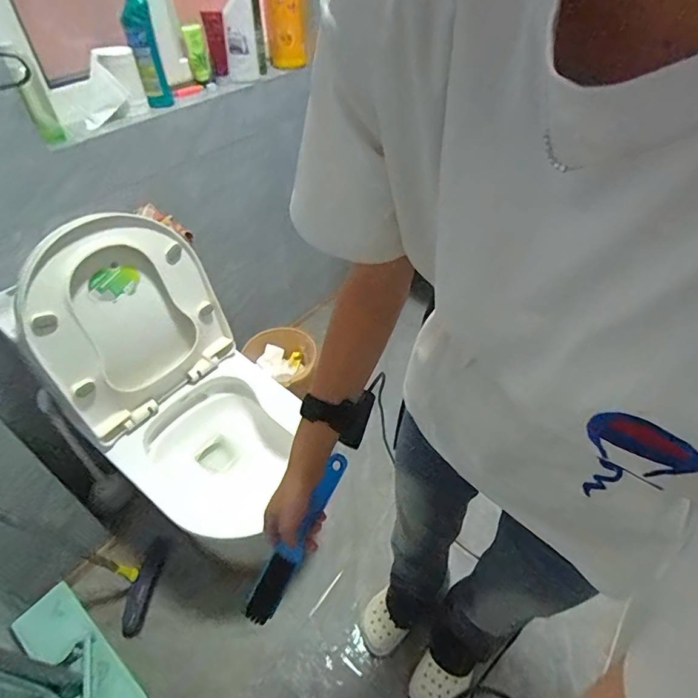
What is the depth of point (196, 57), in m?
1.122
